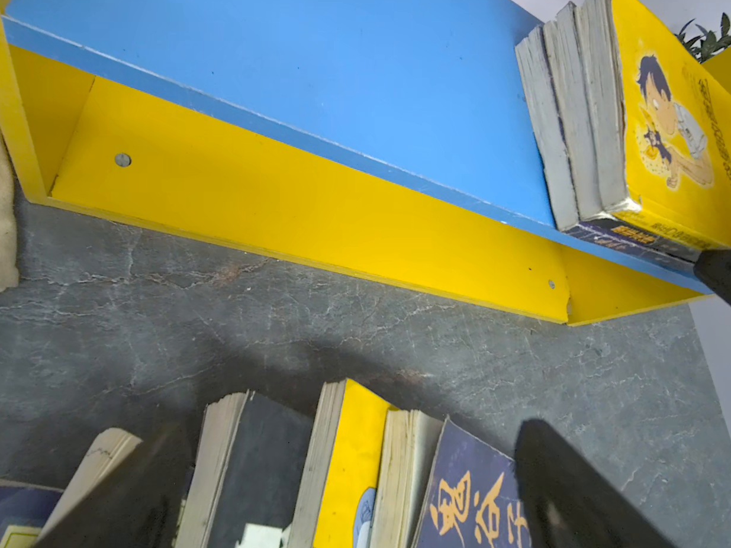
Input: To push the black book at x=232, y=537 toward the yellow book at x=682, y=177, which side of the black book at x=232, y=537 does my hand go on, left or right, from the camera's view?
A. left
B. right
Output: A
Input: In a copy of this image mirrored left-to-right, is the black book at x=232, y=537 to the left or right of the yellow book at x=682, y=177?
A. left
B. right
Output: B
